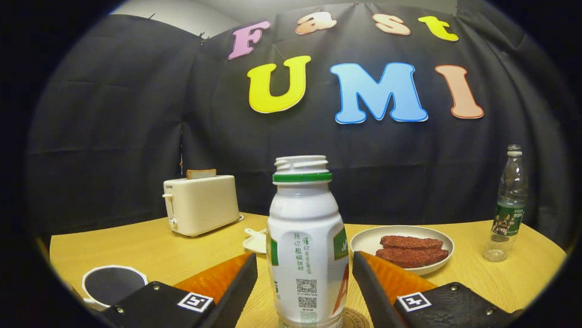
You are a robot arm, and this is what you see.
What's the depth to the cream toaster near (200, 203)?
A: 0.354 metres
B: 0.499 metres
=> B
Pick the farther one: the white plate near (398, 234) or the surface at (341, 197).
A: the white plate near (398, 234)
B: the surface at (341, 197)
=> B
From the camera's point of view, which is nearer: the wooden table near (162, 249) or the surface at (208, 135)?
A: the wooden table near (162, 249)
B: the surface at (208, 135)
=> A
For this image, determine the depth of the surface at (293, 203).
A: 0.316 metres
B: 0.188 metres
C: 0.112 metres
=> C
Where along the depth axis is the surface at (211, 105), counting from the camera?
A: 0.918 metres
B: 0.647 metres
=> A
